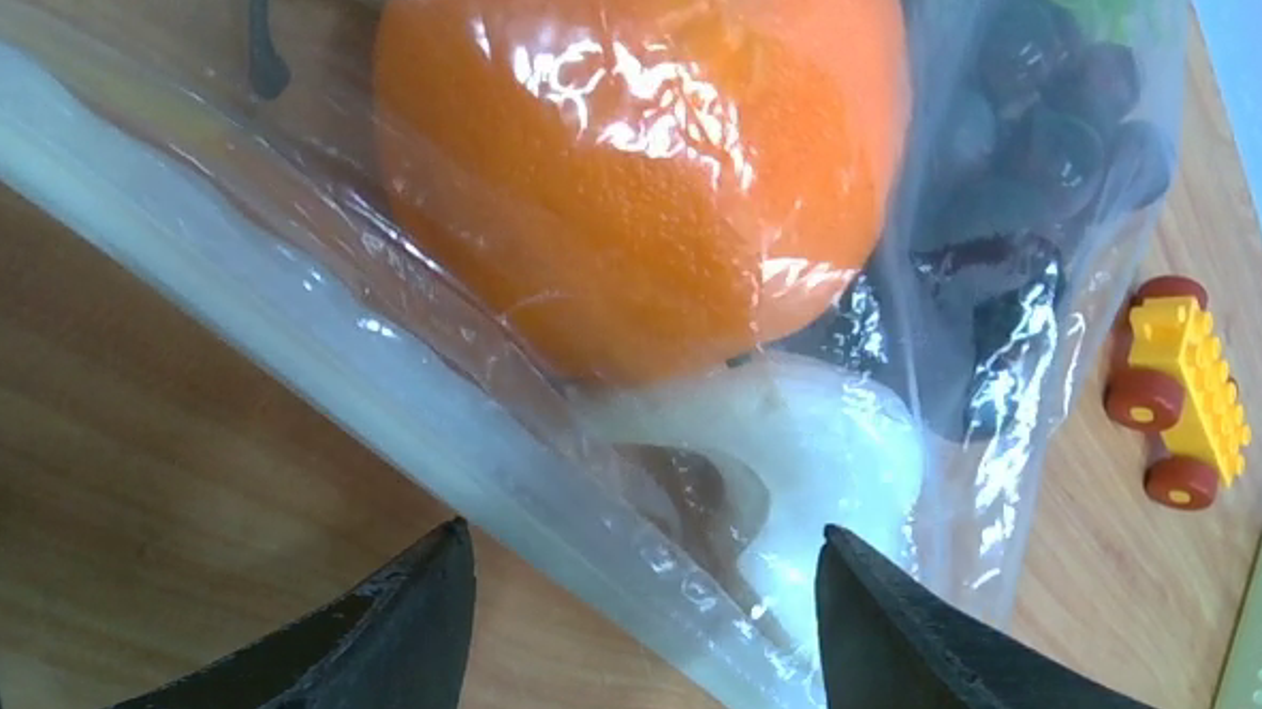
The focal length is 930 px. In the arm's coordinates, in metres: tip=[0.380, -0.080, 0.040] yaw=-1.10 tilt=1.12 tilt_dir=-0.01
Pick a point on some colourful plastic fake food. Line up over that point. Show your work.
Colourful plastic fake food: at (639, 69)
Spot straight below the gripper: (530, 537)
Offset right in the image ≈ -0.029 m (measured in the arm's xy plane; from this camera angle, the point appears right of the landing spot)
Offset up in the image ≈ 0.061 m
Image right, in the arm's axes = (cos(yaw), sin(yaw)) = (cos(-1.10), sin(-1.10)) = (0.454, -0.891)
Image up, in the arm's axes = (-sin(yaw), cos(yaw)) = (0.891, 0.454)
Move = offset right × image right + offset up × image up = -0.029 × (0.454, -0.891) + 0.061 × (0.891, 0.454) = (0.041, 0.054) m
New position = tip + move = (0.380, -0.080) + (0.041, 0.054) = (0.421, -0.026) m
Distance to move = √(0.041² + 0.054²) = 0.068 m
Lined up to begin with (within 0.02 m)? 0.068 ≥ 0.02, so no
